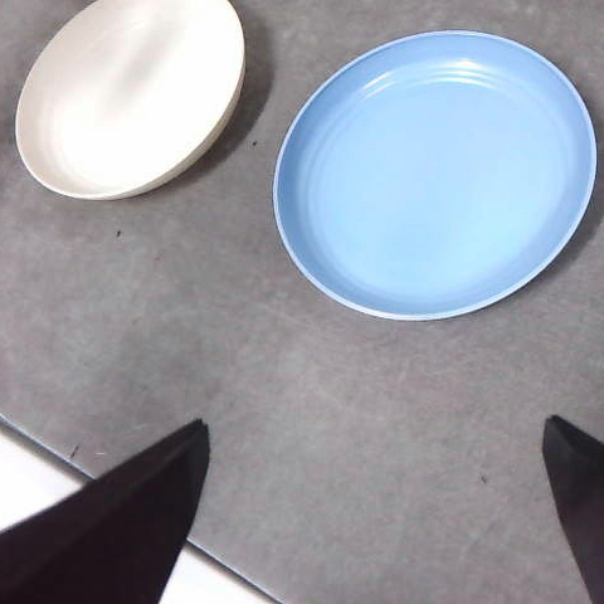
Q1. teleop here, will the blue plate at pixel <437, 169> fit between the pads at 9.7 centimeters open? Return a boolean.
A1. false

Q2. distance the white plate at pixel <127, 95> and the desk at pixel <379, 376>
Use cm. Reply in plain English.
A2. roughly 31.7 centimeters

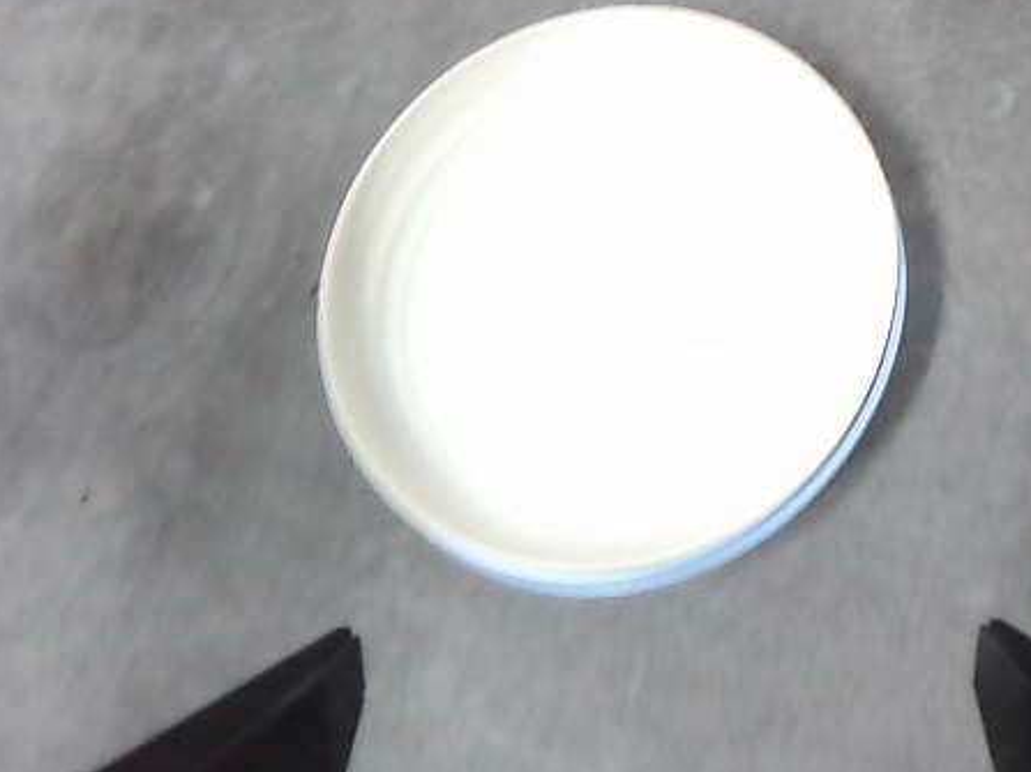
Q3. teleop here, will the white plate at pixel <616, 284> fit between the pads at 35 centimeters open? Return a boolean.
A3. true

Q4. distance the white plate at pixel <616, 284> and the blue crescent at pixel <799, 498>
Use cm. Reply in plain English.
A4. roughly 11.1 centimeters

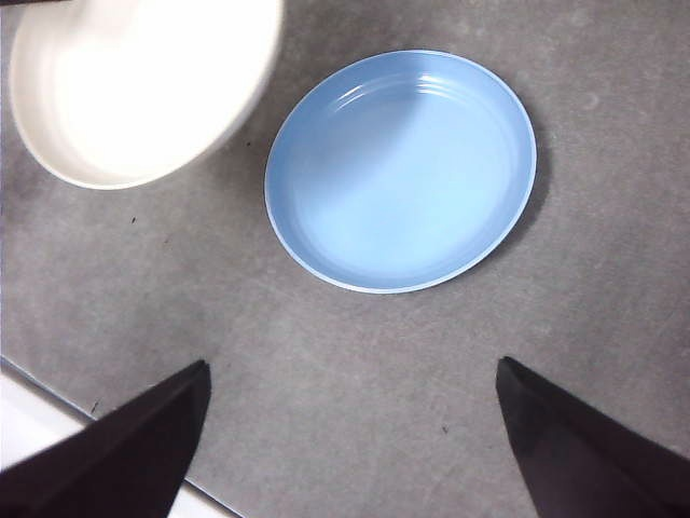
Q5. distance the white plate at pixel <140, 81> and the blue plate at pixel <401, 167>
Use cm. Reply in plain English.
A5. roughly 20.0 centimeters

